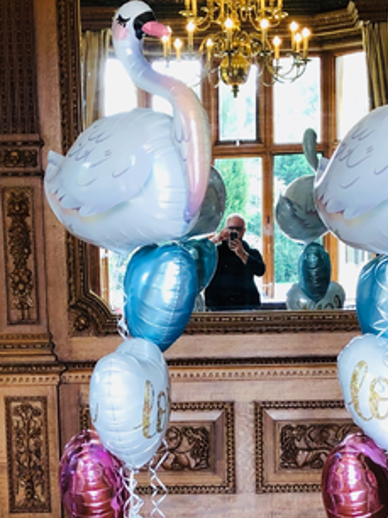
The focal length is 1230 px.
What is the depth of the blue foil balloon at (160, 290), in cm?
326.2
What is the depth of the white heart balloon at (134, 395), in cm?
316.0
